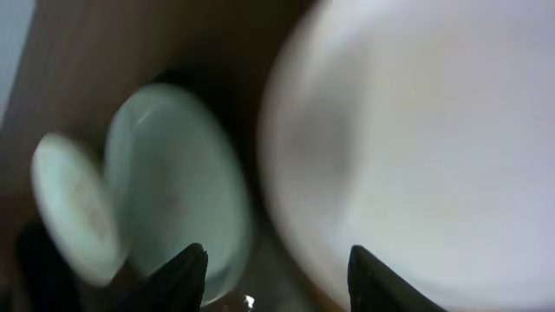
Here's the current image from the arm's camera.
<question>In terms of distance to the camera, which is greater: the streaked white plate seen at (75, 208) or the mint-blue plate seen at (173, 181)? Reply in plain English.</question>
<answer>The streaked white plate.</answer>
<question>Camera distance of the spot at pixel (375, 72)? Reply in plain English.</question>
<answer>15 cm.</answer>
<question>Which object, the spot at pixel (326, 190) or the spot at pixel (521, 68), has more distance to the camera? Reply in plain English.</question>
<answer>Probably the spot at pixel (326, 190).</answer>
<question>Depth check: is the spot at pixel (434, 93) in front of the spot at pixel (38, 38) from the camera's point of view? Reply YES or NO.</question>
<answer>YES</answer>
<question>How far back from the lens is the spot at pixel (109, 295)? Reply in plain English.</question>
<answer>About 39 cm from the camera.</answer>
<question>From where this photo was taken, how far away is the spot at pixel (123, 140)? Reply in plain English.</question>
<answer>About 28 cm.</answer>
